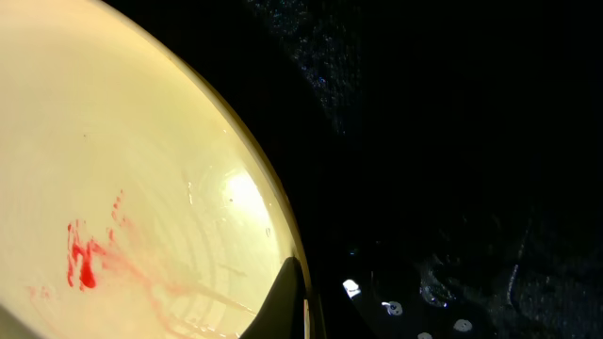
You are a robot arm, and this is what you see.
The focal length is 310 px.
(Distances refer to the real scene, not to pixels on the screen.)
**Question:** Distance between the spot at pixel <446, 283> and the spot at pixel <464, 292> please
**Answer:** 0.6 cm

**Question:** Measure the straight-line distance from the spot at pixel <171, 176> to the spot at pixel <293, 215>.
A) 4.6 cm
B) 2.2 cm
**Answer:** A

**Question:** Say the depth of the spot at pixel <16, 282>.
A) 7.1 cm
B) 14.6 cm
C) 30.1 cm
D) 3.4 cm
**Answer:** B

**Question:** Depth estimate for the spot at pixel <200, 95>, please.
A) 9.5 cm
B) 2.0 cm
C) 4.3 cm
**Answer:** A

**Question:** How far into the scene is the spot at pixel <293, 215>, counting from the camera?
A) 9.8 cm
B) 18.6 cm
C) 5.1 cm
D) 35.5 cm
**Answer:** A

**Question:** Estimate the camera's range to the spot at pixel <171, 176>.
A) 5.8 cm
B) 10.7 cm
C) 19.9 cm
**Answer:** B

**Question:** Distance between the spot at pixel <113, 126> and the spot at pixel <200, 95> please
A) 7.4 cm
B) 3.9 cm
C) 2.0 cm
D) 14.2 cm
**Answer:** B

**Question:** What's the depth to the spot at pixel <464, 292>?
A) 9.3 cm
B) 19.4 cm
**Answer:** A

